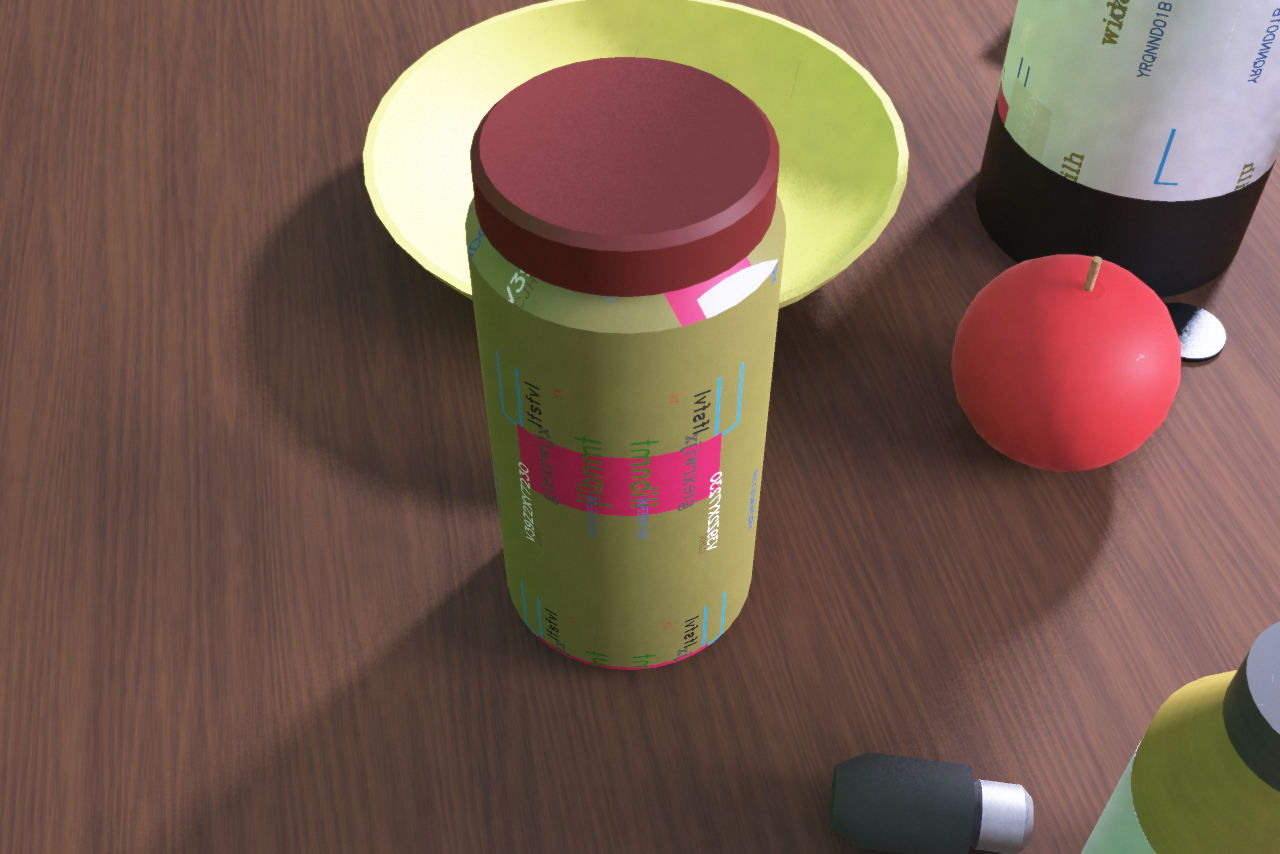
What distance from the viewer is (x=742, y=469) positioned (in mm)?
313

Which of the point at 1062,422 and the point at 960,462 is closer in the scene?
the point at 1062,422

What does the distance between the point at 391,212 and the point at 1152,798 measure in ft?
0.904

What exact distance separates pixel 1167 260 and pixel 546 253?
0.256 m

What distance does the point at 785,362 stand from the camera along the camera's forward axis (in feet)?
1.414

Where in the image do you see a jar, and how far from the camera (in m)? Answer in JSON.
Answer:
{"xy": [626, 349], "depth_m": 0.267}

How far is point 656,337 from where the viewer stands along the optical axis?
26.5cm

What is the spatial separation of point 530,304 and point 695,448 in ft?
0.164

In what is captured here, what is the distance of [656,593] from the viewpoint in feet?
1.076

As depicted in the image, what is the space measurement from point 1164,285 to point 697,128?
0.763 feet

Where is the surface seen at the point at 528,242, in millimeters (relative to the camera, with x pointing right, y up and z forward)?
(-20, 34, 258)

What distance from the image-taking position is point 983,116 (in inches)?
20.23

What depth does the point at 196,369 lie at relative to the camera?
42.9 cm

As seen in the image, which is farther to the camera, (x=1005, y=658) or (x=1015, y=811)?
(x=1005, y=658)

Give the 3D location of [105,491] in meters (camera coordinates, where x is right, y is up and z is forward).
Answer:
(-0.151, -0.018, 0.397)

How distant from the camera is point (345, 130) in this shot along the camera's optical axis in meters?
0.508

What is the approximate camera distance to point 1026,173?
1.440ft

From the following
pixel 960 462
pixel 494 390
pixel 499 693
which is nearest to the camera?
pixel 494 390
